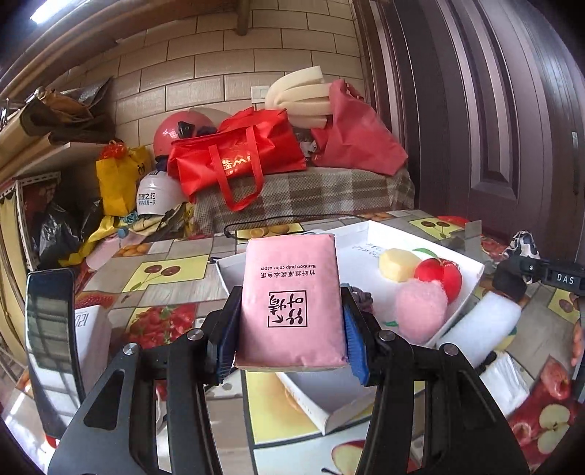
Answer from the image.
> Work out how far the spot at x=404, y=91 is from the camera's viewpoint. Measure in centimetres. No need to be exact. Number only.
63
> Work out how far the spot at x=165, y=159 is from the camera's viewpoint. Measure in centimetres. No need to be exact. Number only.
63
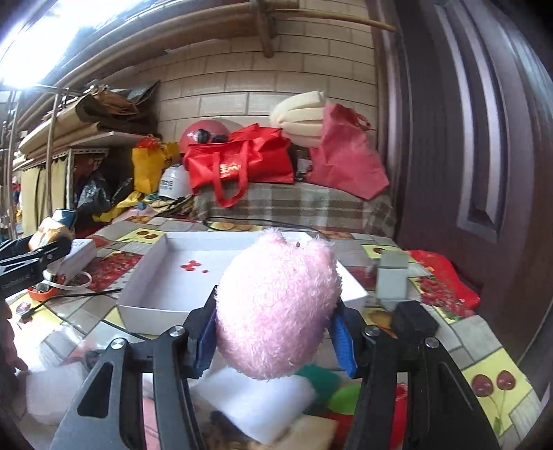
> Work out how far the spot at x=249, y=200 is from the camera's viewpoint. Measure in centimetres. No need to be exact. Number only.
72
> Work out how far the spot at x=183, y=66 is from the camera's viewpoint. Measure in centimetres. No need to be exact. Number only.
87
